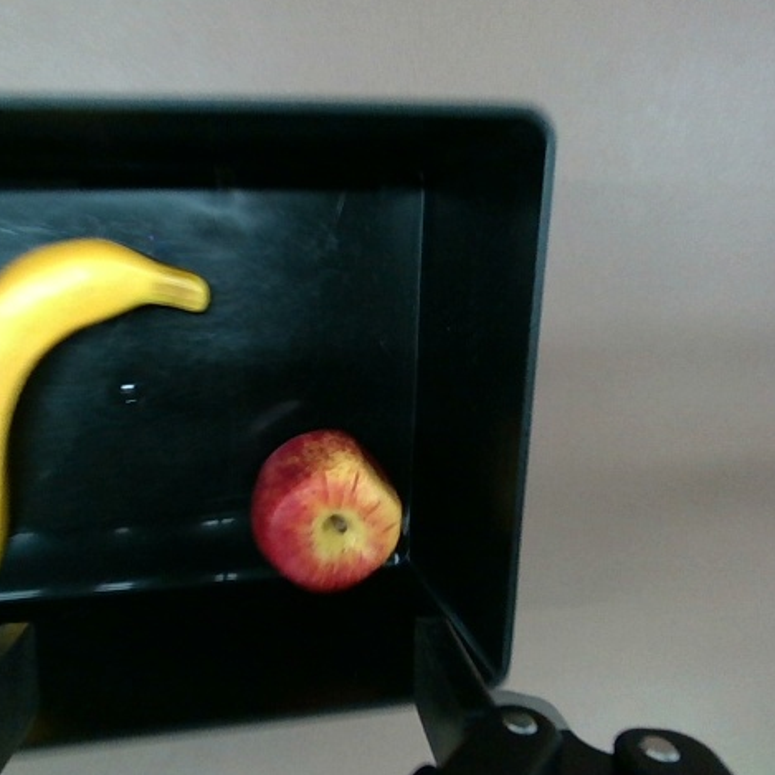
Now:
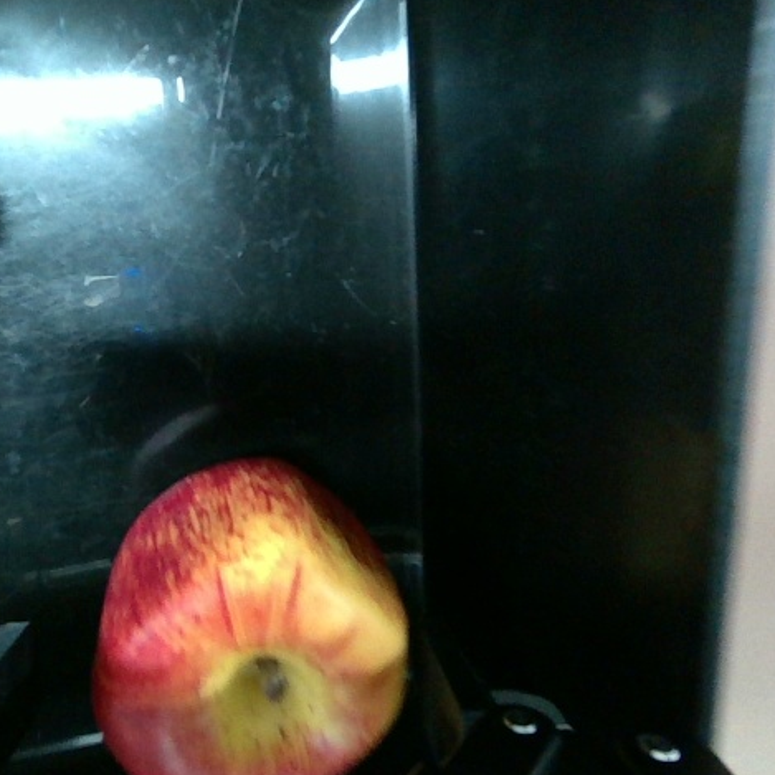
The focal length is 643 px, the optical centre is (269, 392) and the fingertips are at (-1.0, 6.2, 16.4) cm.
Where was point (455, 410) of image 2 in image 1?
[432, 411]
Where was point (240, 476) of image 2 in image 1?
[327, 436]
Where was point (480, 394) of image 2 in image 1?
[444, 403]
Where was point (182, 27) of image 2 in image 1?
[312, 213]
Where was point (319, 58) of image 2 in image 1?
[378, 230]
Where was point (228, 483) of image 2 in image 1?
[322, 438]
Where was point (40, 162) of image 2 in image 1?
[237, 276]
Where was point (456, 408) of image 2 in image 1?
[433, 411]
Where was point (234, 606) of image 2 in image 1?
[330, 488]
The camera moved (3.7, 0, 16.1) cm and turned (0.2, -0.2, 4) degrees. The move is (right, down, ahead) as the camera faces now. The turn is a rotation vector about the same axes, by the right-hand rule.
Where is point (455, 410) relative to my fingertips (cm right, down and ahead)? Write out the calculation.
Match in image 1: (432, 411)
Lens distortion: small, but there's too little parallax to triangulate reliably
Estimated depth ≈ 17.0 cm
Right of the camera = (x - centre x) · depth / focal length = (455 - 269) · 17.0 / 643 = 4.9 cm
Down from the camera = (y - centre y) · depth / focal length = (410 - 392) · 17.0 / 643 = 0.5 cm
From the fingertips = (right, down, depth) - fingertips = (4.9, 0.5, 17.0) - (-1.0, 6.2, 16.4) = (5.9, -5.7, 0.6) cm
Would closing now pinch that exact spot? no
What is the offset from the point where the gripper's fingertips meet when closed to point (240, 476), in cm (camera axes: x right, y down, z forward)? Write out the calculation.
Match in image 1: (327, 436)
Lens distortion: small
Without the rotation = (327, 436) rotated by (-0.2, 0.2, -4) degrees = (332, 434)
Parallax in x = 332 - 240 = 92 px
Pixels from centre = 332 - 269 = 63 px
Depth = (focal length · move right - pixels from centre · move ahead) / parallax = (643 · 3.7 - 63 · 16.1) / 92 = (2379.1 - 1014.3) / 92 = 1364.8 / 92 = 14.8 cm
Right of the camera = (x - centre x) · depth / focal length = (240 - 269) · 14.8 / 643 = -0.7 cm
Down from the camera = (y - centre y) · depth / focal length = (476 - 392) · 14.8 / 643 = 1.9 cm
From the fingertips = (right, down, depth) - fingertips = (-0.7, 1.9, 14.8) - (-1.0, 6.2, 16.4) = (0.3, -4.3, -1.6) cm
Would closing now pinch that exact spot? no
